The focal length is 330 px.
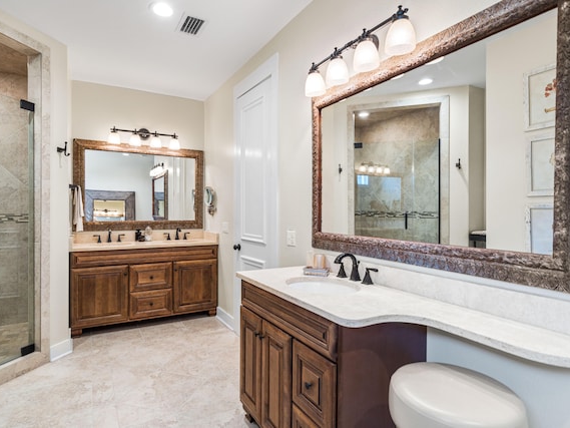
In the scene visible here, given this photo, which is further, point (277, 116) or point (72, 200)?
point (72, 200)

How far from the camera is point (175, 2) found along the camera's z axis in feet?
7.47

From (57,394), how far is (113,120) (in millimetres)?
2837

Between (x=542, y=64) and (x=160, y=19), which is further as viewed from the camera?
(x=160, y=19)

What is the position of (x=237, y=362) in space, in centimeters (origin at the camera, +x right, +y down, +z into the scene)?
(-40, 125, 278)

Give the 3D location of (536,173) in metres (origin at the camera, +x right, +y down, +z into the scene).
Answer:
(0.87, -0.14, 1.17)

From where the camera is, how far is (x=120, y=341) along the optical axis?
3148mm

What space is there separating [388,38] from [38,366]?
338 centimetres

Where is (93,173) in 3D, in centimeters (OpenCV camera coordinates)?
(-218, -46, 371)

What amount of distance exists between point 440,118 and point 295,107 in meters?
1.18

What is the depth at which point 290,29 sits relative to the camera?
2.55 metres

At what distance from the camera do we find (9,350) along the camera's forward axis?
261 cm

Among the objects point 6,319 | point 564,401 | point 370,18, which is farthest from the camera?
point 6,319

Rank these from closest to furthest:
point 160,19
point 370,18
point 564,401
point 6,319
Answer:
point 564,401 → point 370,18 → point 160,19 → point 6,319

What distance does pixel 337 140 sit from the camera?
6.89ft

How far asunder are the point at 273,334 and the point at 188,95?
3466 mm

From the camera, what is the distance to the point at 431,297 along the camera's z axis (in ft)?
4.92

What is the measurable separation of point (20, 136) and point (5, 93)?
26.8 inches

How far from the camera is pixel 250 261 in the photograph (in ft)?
10.3

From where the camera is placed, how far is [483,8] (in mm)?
1319

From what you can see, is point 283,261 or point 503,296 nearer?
point 503,296

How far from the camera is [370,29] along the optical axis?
1801 millimetres

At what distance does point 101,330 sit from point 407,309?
130 inches
